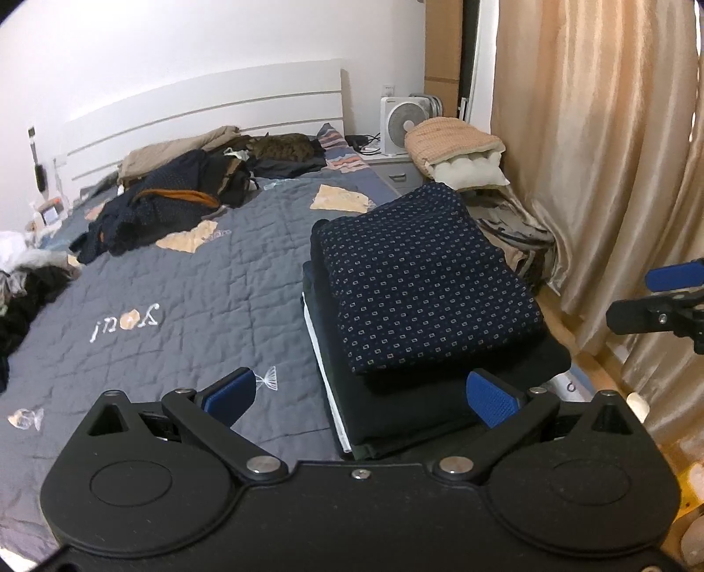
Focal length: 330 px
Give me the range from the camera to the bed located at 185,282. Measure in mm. I'd estimate 749mm.
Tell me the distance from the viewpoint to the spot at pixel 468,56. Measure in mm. Its depth is about 1331mm.
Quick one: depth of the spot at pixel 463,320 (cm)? 32.4cm from the camera.
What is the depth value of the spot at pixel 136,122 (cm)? Estimated at 133.1cm.
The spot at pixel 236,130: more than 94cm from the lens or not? yes
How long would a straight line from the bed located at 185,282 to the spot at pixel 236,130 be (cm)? About 108.3cm.
